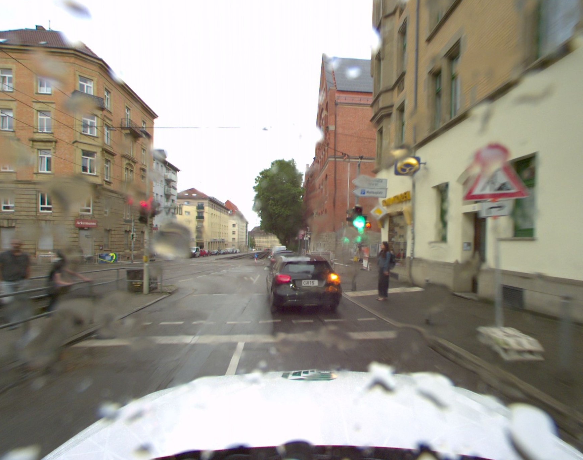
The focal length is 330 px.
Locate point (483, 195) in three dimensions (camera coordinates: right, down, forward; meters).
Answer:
(2.73, -0.47, 4.54)

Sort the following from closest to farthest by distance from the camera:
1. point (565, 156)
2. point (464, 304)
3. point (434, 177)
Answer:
point (565, 156) < point (464, 304) < point (434, 177)

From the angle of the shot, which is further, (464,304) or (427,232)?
(427,232)

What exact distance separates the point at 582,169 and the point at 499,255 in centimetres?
257

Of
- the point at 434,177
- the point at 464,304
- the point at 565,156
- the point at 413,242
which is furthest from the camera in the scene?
the point at 413,242

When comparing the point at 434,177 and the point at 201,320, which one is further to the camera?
the point at 434,177

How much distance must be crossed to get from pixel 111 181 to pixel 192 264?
521 inches

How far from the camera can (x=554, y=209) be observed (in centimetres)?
595

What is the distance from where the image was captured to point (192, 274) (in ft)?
66.7

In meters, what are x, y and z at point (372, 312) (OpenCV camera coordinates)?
(1.98, 1.97, 7.71)

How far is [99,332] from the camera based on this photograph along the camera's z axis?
6.37 meters

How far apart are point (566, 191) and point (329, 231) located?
105 ft

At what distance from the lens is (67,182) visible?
102 ft

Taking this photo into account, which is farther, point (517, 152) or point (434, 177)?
point (434, 177)

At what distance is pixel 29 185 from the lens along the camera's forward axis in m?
31.2

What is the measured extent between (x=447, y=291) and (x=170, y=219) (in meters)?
58.6

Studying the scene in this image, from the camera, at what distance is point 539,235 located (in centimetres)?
627

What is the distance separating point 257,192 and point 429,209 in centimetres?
5919

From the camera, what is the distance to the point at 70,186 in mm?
31307

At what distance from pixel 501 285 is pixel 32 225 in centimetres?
3734

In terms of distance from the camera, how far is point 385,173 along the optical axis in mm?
15567

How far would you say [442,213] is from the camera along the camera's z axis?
425 inches

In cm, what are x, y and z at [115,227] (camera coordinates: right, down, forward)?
(-1905, -20, 3628)
